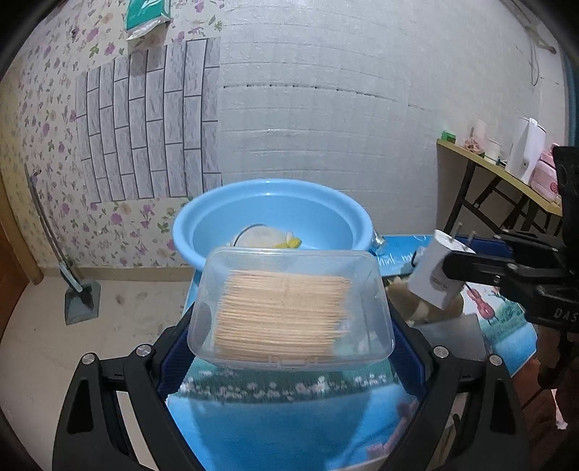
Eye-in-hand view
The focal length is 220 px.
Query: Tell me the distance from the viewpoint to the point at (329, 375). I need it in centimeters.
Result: 19.8 cm
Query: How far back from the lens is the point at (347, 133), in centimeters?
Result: 71.0 cm
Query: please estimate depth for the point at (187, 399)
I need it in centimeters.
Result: 16.3 cm
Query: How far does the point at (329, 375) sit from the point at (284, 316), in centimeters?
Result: 15.4 cm
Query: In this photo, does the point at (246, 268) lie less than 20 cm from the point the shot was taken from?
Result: yep
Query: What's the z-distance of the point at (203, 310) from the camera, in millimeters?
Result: 91 mm
